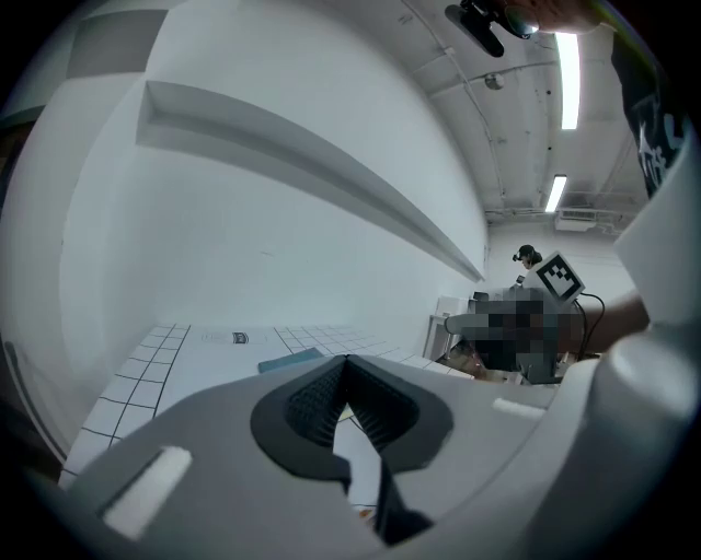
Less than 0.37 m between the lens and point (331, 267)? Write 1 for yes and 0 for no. 0
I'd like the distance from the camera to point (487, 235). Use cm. 381.4 cm
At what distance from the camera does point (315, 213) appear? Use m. 0.677 m
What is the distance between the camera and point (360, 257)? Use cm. 86.8 cm
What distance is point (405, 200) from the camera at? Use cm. 86.1 cm
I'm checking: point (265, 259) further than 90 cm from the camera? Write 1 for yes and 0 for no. 0
